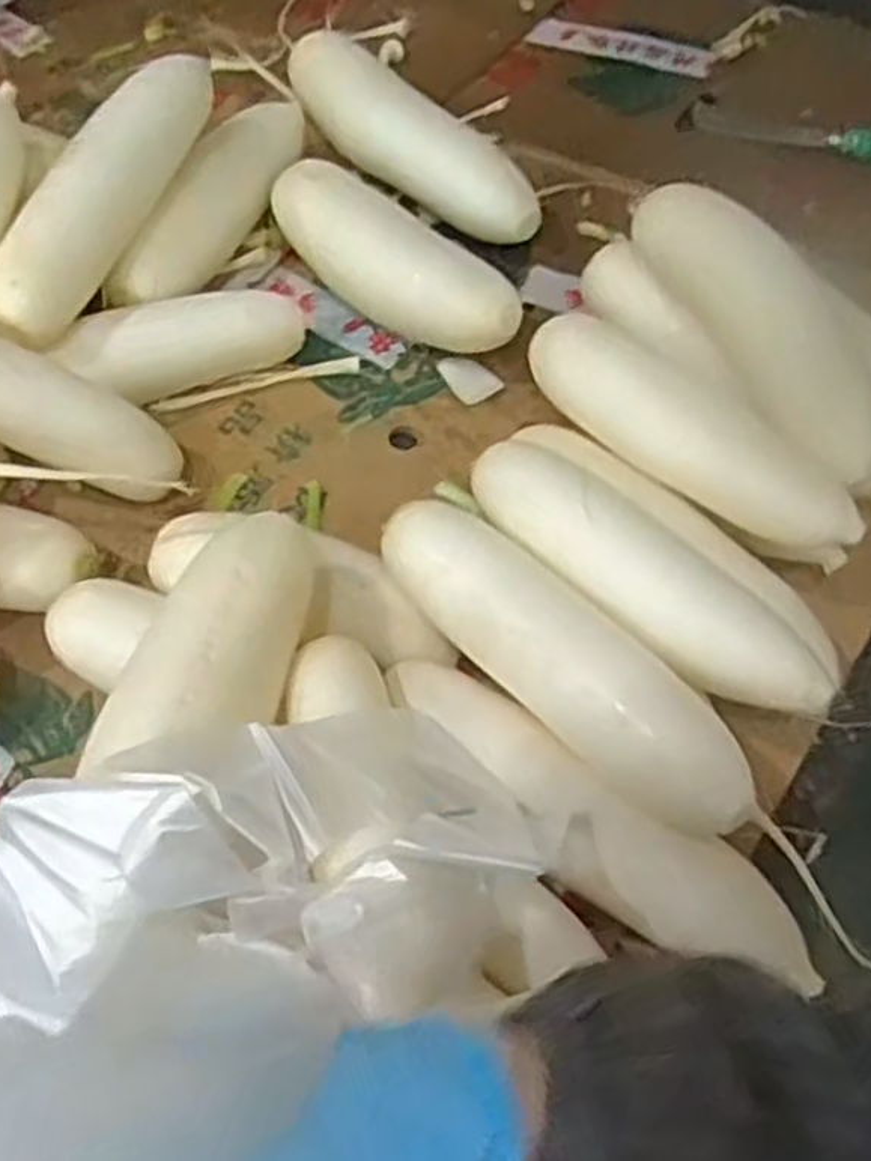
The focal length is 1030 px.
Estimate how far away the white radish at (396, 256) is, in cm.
70.9
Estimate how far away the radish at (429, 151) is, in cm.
77.7
